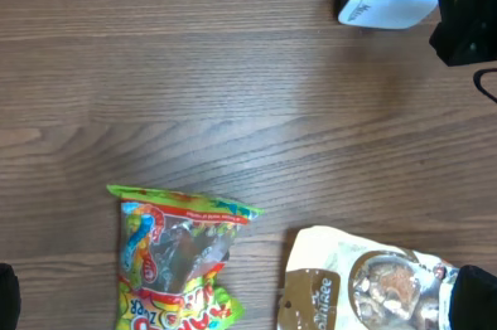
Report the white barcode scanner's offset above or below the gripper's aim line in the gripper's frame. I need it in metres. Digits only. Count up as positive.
0.020
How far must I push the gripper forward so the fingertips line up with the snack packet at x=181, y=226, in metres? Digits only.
0.229
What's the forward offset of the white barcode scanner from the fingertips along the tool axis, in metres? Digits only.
0.344
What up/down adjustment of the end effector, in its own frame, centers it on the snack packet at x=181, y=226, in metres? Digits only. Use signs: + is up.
-0.157
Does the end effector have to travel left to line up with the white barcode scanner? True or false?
false
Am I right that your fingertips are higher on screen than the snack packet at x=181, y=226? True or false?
false
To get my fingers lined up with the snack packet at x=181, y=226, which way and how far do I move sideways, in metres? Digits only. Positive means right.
-0.043
